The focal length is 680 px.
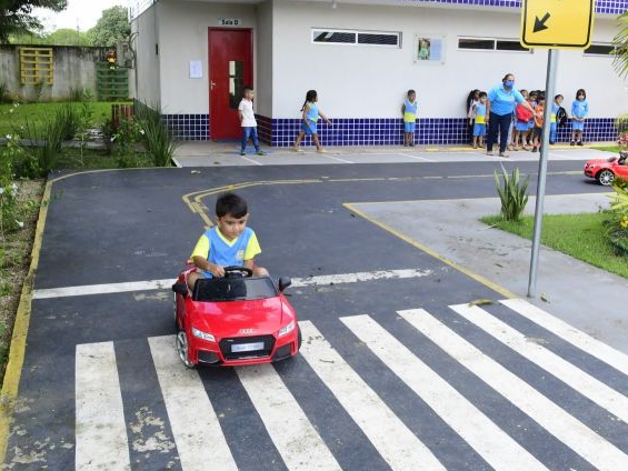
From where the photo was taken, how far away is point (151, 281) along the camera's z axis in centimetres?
681

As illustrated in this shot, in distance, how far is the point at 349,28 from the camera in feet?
55.3

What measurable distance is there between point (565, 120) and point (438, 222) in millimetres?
11551

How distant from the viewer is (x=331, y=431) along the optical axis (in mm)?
4161

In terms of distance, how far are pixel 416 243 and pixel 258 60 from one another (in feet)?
35.3

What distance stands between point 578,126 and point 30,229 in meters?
15.7

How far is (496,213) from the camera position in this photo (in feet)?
33.5

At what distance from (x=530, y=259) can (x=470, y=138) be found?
39.7 ft

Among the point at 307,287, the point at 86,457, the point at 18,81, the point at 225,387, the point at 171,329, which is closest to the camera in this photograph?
the point at 86,457

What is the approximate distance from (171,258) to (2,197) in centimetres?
265

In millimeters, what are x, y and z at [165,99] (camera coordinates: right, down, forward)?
(-3818, -3498, 17343)

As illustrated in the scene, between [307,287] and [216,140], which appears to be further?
[216,140]

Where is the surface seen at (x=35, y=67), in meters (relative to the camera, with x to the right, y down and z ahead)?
(-11.96, -7.23, 29.11)

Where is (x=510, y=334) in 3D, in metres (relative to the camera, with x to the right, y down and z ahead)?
(1.65, 0.83, 5.64)

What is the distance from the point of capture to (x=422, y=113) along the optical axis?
1809 centimetres

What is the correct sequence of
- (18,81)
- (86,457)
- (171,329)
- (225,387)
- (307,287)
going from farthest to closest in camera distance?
(18,81) > (307,287) > (171,329) > (225,387) > (86,457)

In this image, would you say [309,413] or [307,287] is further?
[307,287]

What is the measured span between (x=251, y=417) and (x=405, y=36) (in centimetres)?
1473

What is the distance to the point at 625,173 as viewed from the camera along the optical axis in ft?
39.2

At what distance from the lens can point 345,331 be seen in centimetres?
566

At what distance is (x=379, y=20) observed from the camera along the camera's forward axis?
1699cm

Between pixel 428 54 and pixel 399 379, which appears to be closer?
pixel 399 379

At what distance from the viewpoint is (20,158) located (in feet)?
41.8
